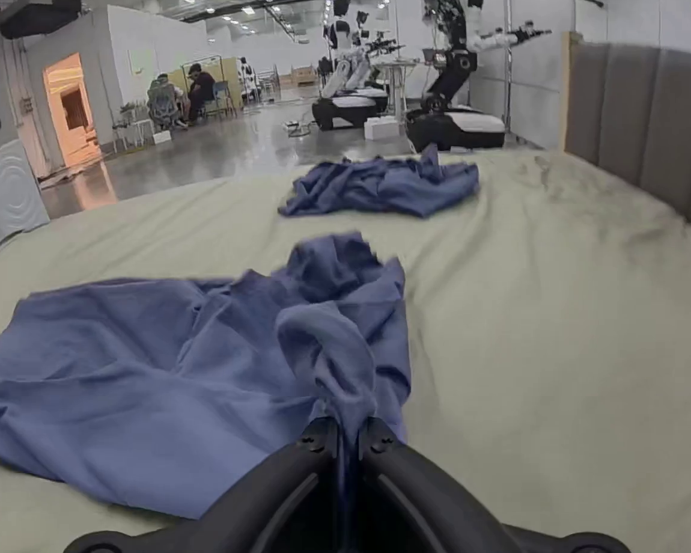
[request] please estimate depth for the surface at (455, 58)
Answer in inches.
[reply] 77.6 inches
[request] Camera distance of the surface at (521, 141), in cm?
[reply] 271.8 centimeters
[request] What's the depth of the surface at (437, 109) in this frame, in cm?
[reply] 218.1 centimeters
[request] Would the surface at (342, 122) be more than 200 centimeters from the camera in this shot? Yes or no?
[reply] yes
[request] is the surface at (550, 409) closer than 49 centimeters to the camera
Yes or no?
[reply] yes
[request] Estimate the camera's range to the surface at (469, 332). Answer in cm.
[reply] 30.2 centimeters
